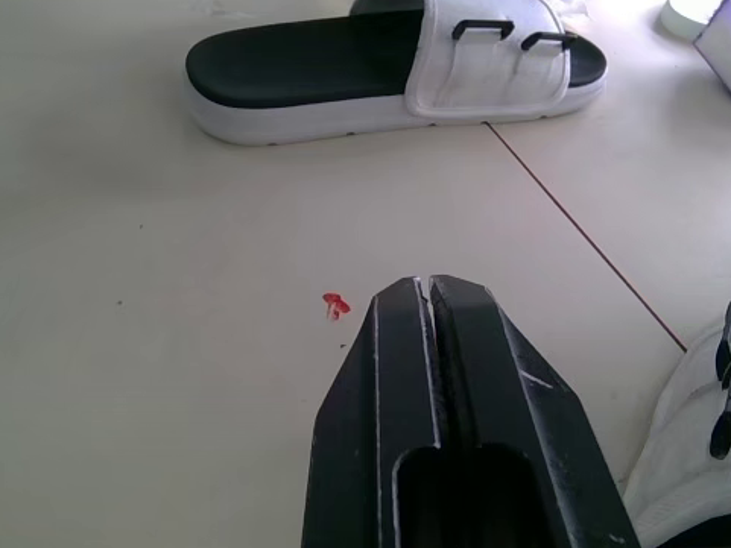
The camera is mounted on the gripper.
(1) At what distance from the camera does point (660, 512) appear in cm?
Solution: 16.5
(2) Tell me how far it is between point (660, 512) and point (477, 23). Give it in cm.
Solution: 24.2
(3) what depth is point (649, 32) at
Give it in cm.
Solution: 46.4
